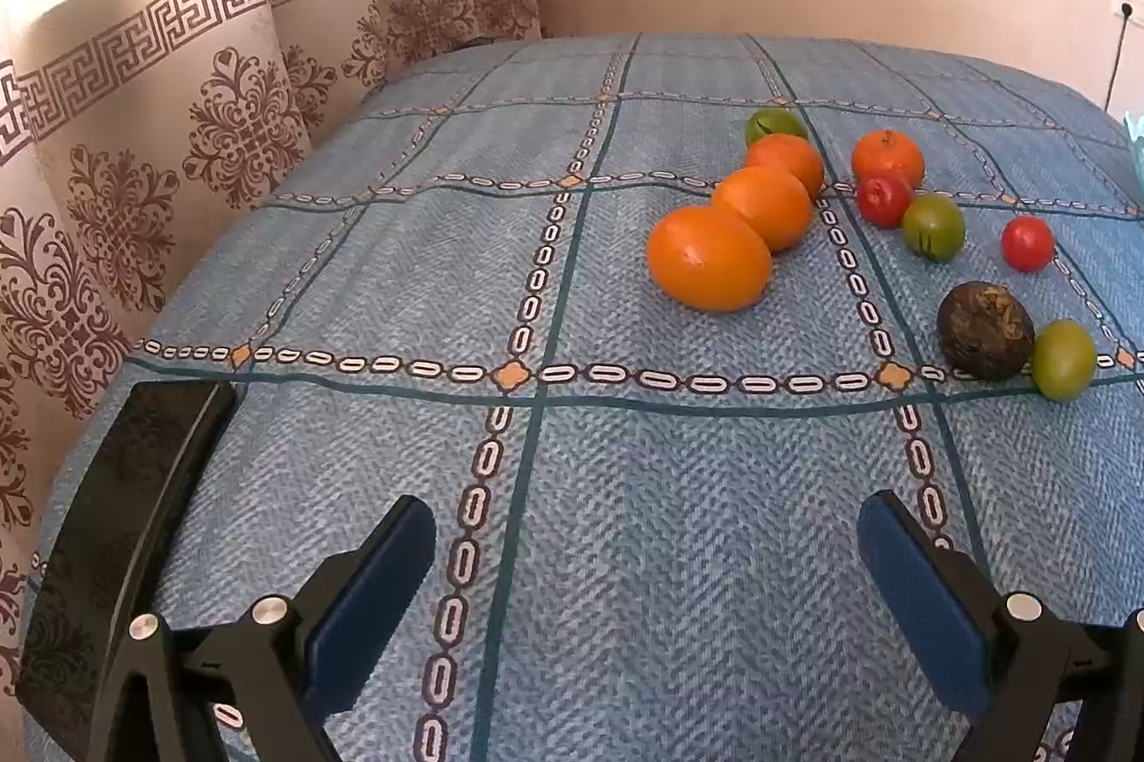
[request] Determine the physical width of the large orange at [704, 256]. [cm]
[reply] About 4.3 centimetres, judging by the image.
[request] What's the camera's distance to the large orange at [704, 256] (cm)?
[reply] Its depth is about 17.1 centimetres.
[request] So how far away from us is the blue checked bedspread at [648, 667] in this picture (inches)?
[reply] Its depth is about 4.1 inches.
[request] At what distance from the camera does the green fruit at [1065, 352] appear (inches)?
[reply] I'd say 5.4 inches.
